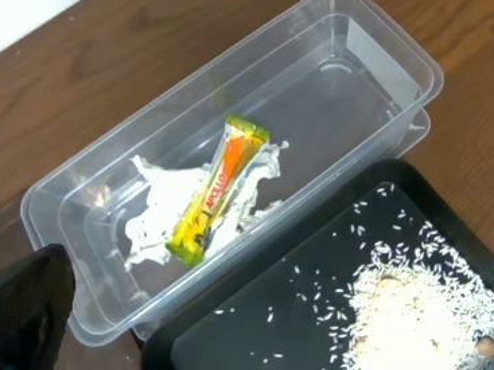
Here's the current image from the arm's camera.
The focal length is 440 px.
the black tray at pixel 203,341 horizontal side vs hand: Left.
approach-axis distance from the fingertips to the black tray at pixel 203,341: 0.188 metres.
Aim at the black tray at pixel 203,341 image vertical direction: Down.
